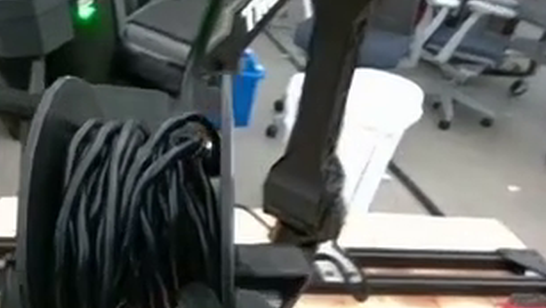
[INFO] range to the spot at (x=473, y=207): 2.86 m
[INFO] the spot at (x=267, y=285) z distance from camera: 0.23 m
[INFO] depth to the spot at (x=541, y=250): 2.63 m
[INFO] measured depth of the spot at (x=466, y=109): 4.10 m
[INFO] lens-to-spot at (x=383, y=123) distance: 1.87 m
